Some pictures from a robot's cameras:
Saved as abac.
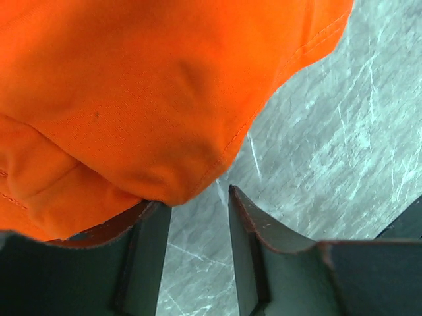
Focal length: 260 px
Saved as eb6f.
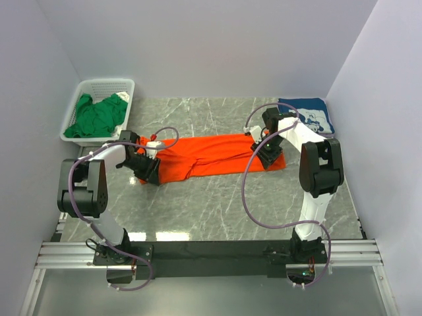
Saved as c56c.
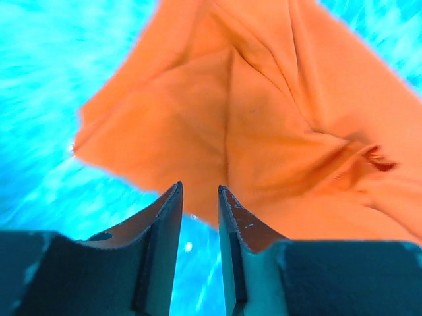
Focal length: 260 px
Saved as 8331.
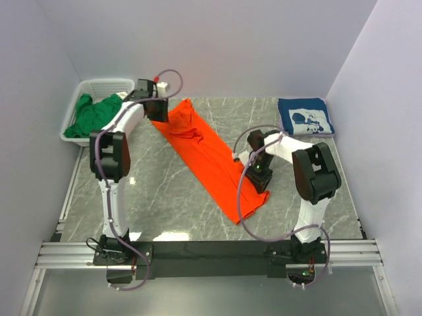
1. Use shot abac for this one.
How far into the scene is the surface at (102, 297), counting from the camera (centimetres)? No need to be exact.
It's 6 centimeters away.
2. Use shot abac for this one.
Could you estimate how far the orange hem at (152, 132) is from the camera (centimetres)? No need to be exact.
It's roughly 12 centimeters from the lens.
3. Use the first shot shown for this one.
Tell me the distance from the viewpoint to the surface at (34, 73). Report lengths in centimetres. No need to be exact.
The camera is 9 centimeters from the surface at (34, 73).
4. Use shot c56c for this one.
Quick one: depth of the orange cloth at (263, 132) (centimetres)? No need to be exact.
The camera is 21 centimeters from the orange cloth at (263, 132).
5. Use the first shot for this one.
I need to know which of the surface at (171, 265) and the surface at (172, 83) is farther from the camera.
The farther one is the surface at (171, 265).
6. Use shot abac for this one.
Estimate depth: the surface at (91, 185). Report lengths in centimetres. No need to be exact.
About 12 centimeters from the camera.
